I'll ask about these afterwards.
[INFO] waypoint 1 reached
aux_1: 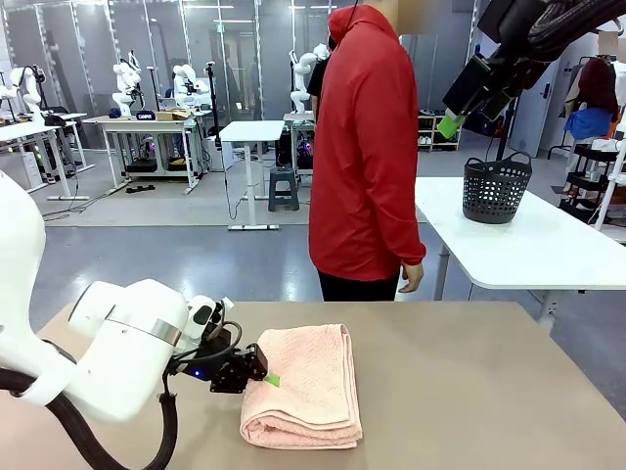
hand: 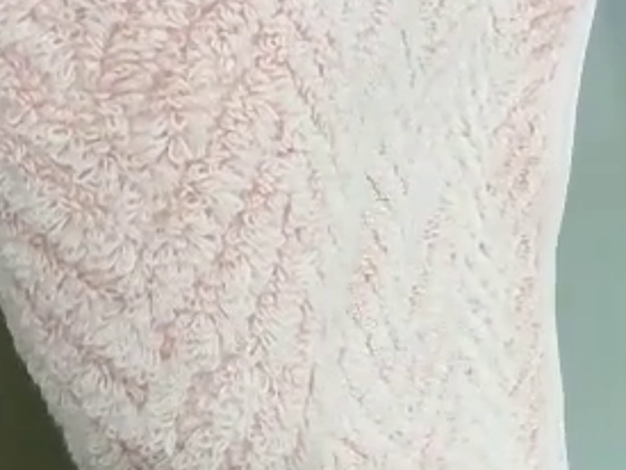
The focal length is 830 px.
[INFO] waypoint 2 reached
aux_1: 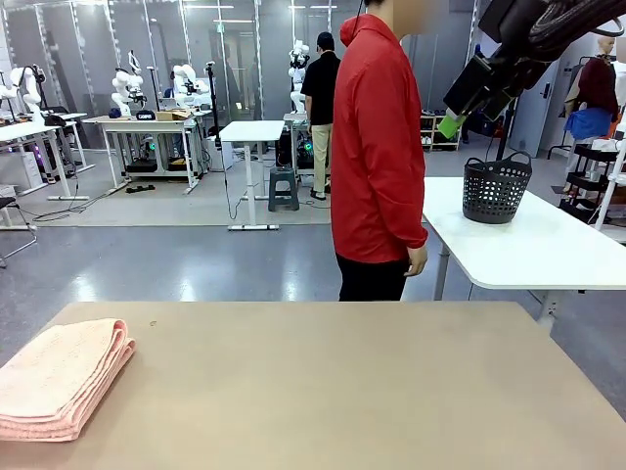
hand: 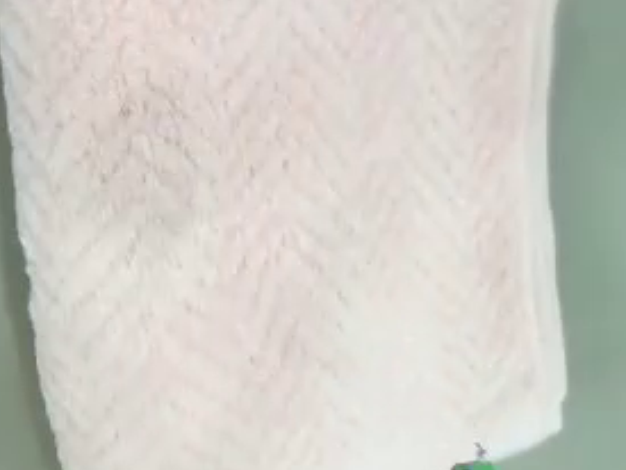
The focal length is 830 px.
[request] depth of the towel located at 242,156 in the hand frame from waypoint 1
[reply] Looks like 109 mm.
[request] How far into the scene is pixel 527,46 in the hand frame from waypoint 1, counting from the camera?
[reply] Roughly 187 mm from the viewpoint.
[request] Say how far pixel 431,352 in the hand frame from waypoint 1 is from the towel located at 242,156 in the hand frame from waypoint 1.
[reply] The distance is about 81 mm.
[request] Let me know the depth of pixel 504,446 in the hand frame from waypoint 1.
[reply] 198 mm or so.
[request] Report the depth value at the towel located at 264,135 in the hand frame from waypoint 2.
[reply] Close to 257 mm.
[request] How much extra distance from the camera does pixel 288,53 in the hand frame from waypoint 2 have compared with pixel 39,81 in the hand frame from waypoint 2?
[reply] 34 mm farther.
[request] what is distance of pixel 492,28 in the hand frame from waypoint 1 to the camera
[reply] It's about 177 mm away.
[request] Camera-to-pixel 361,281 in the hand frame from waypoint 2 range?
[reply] Looks like 285 mm.
